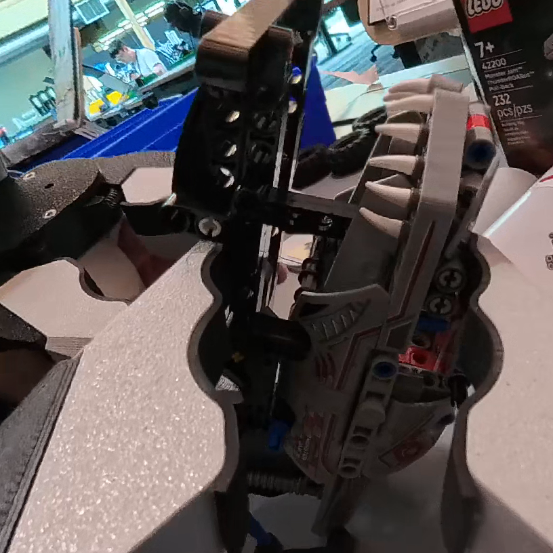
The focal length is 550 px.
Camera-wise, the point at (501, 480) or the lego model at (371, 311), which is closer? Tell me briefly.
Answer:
The point at (501, 480) is closer.
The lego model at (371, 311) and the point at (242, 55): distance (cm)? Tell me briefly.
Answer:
They're about 6.1 cm apart.
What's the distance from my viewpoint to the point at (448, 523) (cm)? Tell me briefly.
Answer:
It's about 7.6 cm away.
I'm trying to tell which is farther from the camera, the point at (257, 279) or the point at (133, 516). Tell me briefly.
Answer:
The point at (257, 279), I'd say.
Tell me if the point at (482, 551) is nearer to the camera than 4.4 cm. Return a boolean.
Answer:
False
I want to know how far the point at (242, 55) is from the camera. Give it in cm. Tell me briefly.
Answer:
10.5 cm.
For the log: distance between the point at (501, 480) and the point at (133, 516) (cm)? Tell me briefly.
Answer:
Best guess: 4.6 cm.
